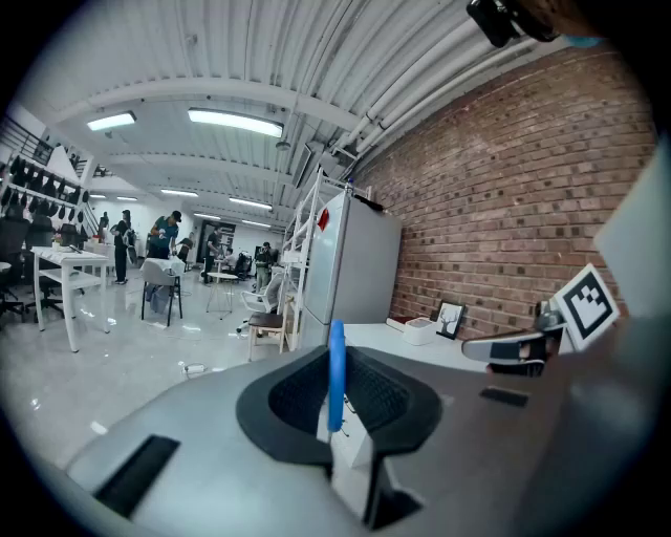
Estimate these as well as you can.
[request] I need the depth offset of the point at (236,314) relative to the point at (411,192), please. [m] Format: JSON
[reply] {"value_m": 1.31}
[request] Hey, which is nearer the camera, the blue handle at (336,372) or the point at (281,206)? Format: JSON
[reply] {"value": "blue handle at (336,372)"}
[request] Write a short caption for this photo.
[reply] Gripper view of a busy workspace
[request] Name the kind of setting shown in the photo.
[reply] An indoor workshop or lab space
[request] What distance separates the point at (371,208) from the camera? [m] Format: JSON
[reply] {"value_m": 1.05}
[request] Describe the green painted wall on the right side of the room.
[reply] The wall on the right isn't painted green; it is reddish-brown brick.
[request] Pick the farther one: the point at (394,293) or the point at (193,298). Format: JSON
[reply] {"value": "point at (193,298)"}
